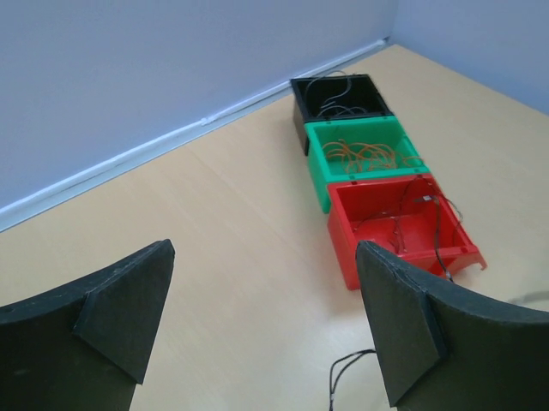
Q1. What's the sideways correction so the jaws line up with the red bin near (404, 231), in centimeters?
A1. From here, 18.4 cm to the right.

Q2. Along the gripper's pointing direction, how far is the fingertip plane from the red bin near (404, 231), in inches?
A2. Still 7.4 in.

